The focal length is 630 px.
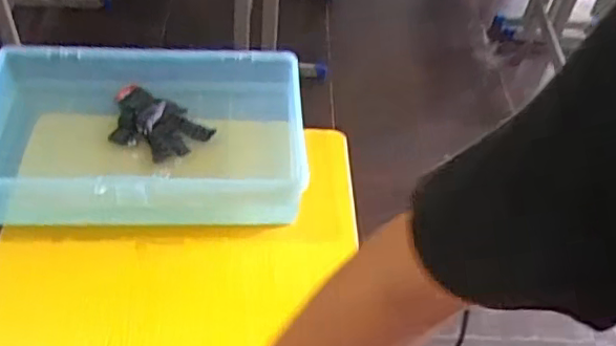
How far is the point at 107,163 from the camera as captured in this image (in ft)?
2.355

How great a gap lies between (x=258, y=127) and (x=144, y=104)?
142mm

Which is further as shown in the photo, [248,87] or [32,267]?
[248,87]

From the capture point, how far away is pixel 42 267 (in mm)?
626

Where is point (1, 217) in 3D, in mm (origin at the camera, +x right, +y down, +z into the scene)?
(-323, 47, 654)

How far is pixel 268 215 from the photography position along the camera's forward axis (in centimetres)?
68.9

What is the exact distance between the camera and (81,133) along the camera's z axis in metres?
0.734

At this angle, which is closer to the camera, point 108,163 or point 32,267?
point 32,267

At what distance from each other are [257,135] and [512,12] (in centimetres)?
182.9

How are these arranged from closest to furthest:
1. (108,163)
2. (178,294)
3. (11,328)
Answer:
(11,328) → (178,294) → (108,163)

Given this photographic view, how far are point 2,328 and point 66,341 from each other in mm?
59

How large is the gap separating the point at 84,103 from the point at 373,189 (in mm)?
989

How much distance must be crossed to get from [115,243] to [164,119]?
16.4cm

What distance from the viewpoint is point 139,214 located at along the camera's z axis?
0.656 m

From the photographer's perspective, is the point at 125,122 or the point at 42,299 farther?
the point at 125,122

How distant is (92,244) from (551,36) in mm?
1720

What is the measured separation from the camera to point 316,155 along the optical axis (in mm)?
809

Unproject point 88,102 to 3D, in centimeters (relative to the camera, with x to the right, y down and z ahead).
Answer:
(-27.0, -8.7, 76.5)

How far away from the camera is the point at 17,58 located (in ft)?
2.363

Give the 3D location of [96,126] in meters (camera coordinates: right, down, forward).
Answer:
(-0.251, -0.055, 0.738)

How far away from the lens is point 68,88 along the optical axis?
75.2 centimetres

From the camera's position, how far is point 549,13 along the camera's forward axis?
6.281ft

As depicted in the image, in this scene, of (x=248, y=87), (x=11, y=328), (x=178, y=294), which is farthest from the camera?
(x=248, y=87)
